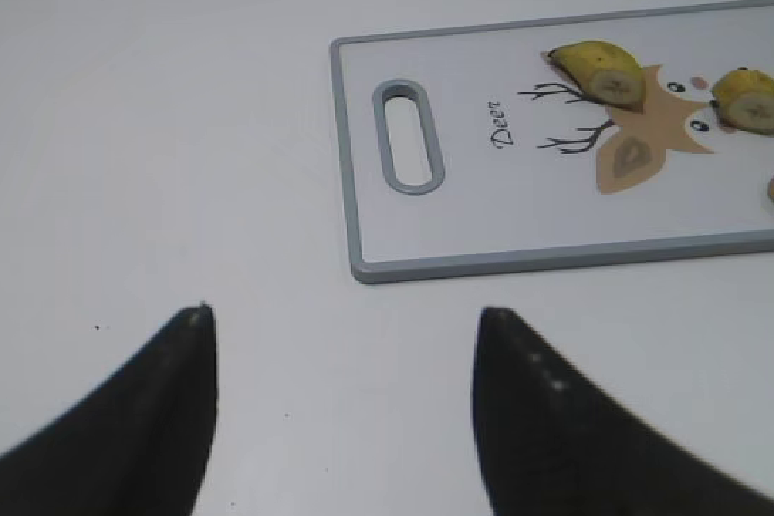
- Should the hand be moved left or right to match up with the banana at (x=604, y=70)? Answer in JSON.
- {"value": "right"}
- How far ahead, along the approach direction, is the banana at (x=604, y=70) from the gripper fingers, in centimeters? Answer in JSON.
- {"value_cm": 37.1}
